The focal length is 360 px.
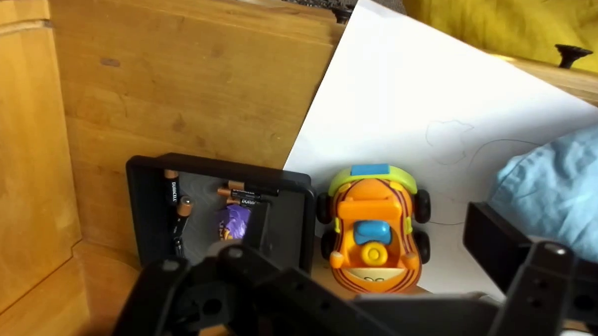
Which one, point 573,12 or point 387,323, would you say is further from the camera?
point 573,12

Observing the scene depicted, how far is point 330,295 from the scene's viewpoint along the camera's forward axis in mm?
89

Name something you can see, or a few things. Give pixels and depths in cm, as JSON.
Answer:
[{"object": "purple wrapper", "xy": [236, 221], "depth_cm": 35.0}, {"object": "worktop", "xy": [200, 98], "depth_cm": 33.3}, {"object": "blue cloth", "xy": [562, 187], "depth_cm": 20.9}, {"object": "black box", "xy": [205, 168], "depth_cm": 30.9}]

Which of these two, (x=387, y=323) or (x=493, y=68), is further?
(x=493, y=68)

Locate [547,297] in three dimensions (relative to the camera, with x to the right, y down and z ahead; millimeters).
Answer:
(60, 31, 87)

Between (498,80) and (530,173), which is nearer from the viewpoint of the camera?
(530,173)

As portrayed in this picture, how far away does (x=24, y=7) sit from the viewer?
1.041 feet

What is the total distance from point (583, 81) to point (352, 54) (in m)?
0.169

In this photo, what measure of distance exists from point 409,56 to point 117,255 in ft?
1.267

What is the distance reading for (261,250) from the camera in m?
0.128

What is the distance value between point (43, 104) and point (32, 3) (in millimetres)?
90

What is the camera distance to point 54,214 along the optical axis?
39.8cm

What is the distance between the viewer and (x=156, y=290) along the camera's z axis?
0.317 ft

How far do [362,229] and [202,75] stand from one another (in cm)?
19.1

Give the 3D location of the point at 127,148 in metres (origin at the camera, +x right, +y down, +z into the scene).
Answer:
(-0.177, -0.020, 0.377)

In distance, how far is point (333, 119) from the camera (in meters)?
0.310

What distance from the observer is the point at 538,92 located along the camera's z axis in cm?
26.3

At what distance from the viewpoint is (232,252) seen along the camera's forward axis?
0.375 feet
